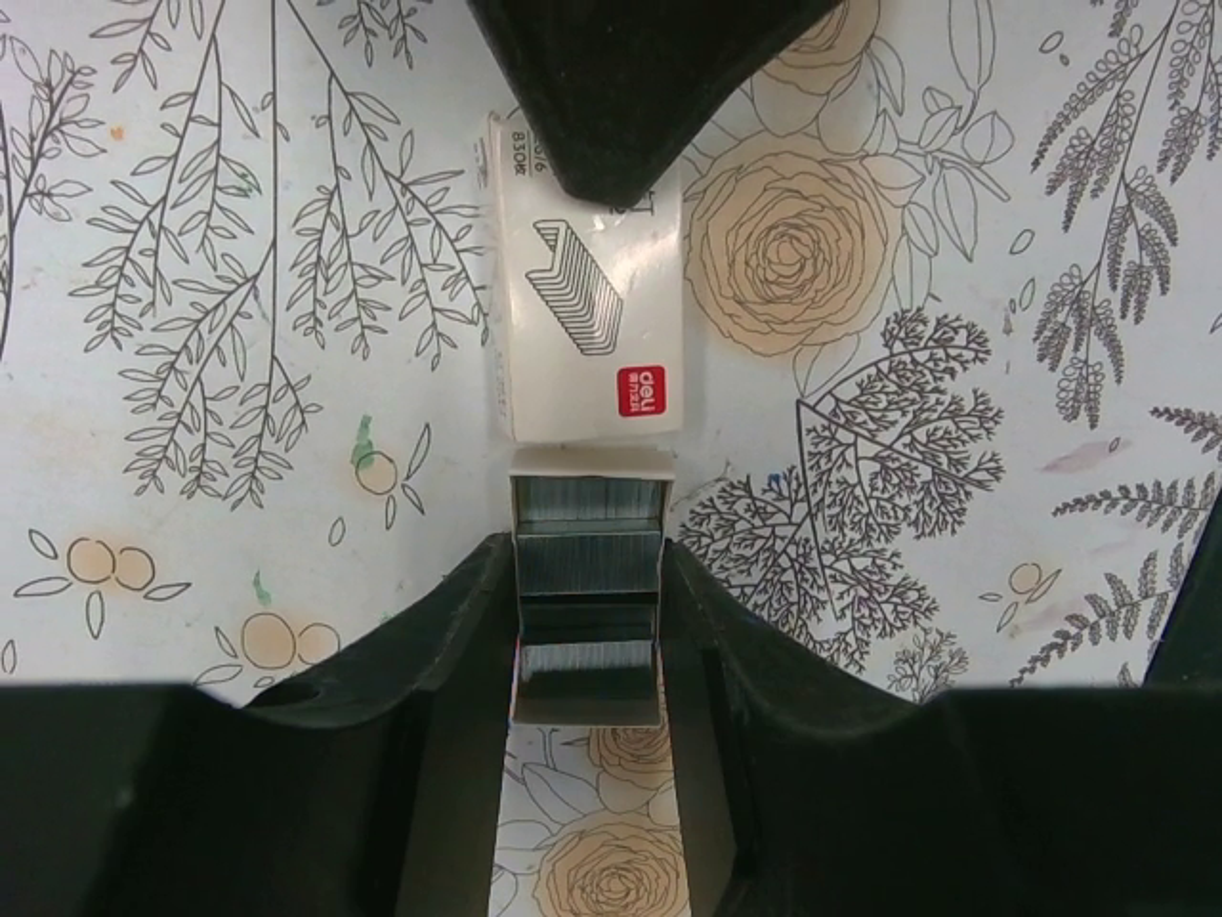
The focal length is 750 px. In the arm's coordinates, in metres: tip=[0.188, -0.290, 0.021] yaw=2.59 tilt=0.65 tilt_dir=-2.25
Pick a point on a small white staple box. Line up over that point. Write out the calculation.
Small white staple box: pixel (587, 300)
Where the gripper would land: (589, 555)
Offset right in the picture ≈ -0.002 m
Offset up in the picture ≈ 0.051 m
Picture right, in the arm's axes = (cos(yaw), sin(yaw)) = (cos(2.59), sin(2.59)) = (-0.852, 0.524)
Picture up, in the arm's axes = (-sin(yaw), cos(yaw)) = (-0.524, -0.852)
Move = offset right × picture right + offset up × picture up = -0.002 × (-0.852, 0.524) + 0.051 × (-0.524, -0.852) = (-0.025, -0.044) m
New position = tip + move = (0.188, -0.290) + (-0.025, -0.044) = (0.163, -0.334) m
Length of the move = √((-0.025)² + (-0.044)²) = 0.051 m
Lined up to begin with (within 0.02 m)? 0.051 ≥ 0.02, so no
